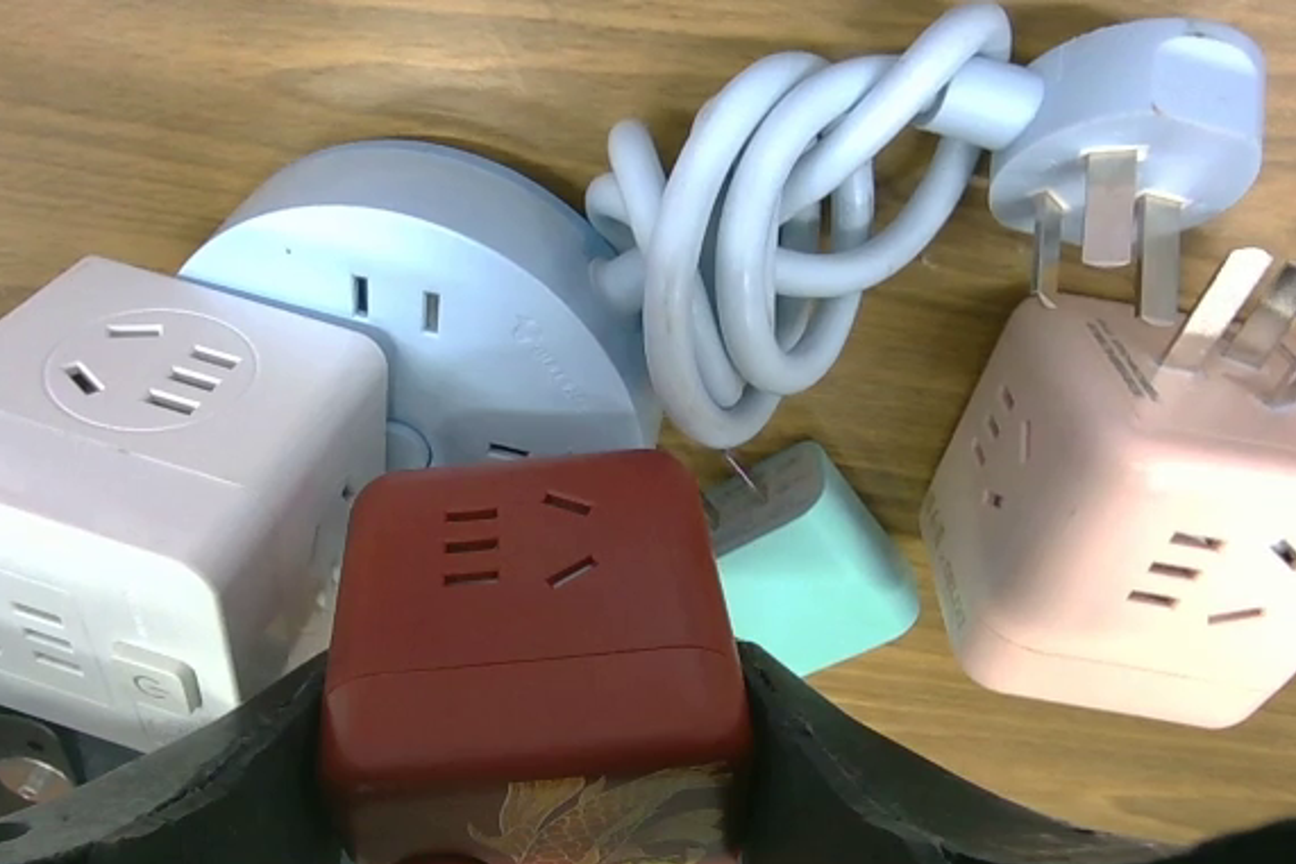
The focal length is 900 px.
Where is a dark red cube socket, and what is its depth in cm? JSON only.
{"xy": [534, 749], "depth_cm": 10.9}
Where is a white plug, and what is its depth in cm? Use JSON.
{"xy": [101, 509], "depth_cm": 11.8}
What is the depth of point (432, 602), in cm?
12.2
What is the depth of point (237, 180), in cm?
17.7
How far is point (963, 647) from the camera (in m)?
0.169
